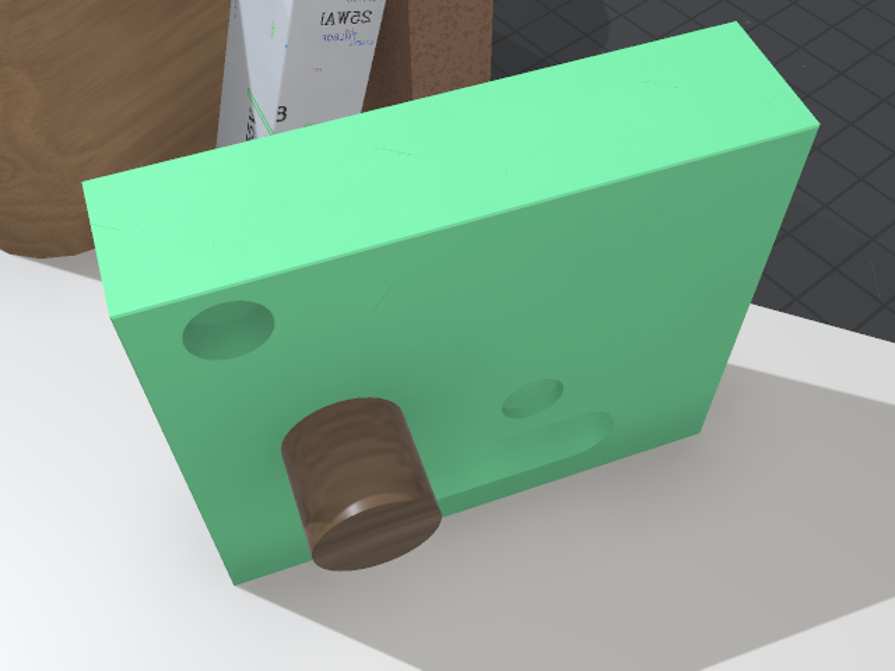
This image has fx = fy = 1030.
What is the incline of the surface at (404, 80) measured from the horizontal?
about 90°
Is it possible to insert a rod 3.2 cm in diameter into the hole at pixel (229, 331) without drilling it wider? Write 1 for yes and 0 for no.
0
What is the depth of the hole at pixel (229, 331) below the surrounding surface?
about 1.1 cm
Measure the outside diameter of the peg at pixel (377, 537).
about 3.7 cm
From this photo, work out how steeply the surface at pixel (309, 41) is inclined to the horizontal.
about 90°
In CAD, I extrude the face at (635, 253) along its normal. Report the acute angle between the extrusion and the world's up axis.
about 90°
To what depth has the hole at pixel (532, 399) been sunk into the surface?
about 0.4 cm
